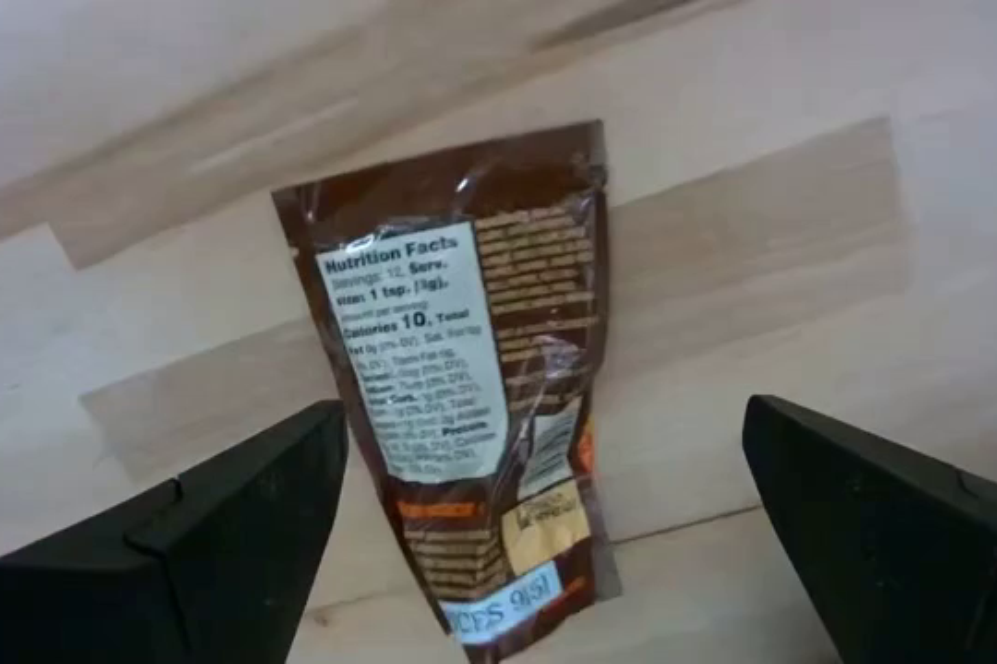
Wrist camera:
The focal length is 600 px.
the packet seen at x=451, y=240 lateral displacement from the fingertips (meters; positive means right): -0.022
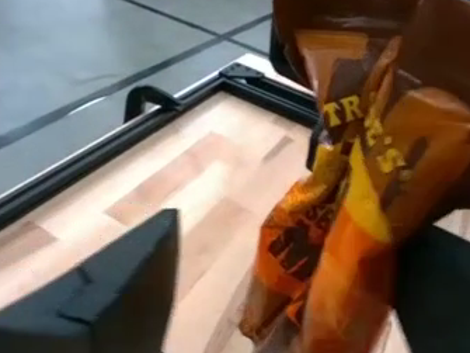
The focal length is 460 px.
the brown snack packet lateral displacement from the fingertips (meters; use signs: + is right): 0.022
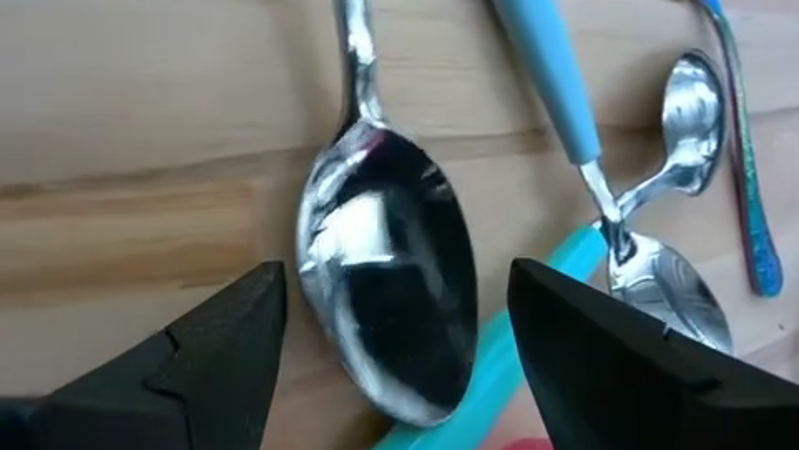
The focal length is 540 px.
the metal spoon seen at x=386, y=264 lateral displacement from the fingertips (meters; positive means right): -0.003
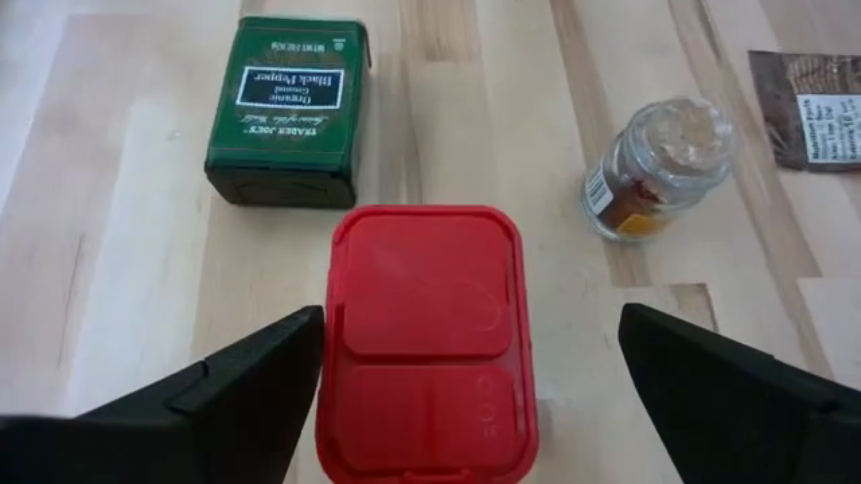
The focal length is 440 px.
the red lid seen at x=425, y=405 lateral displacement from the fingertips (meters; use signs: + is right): -0.012
